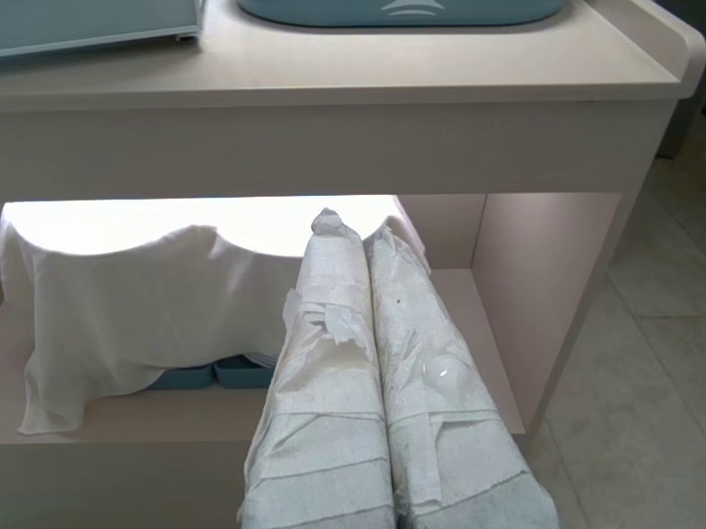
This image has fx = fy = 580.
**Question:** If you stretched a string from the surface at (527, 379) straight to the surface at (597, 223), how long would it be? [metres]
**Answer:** 0.276 meters

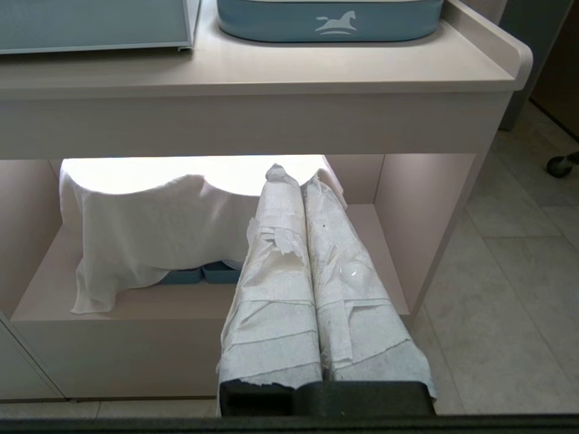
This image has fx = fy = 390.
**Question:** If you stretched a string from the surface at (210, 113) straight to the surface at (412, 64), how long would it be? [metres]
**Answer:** 0.265 meters

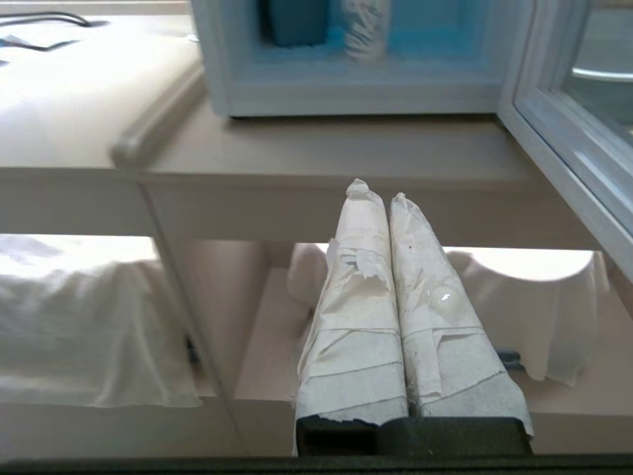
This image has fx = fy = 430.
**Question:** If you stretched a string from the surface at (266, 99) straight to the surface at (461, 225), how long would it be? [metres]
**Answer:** 0.279 meters

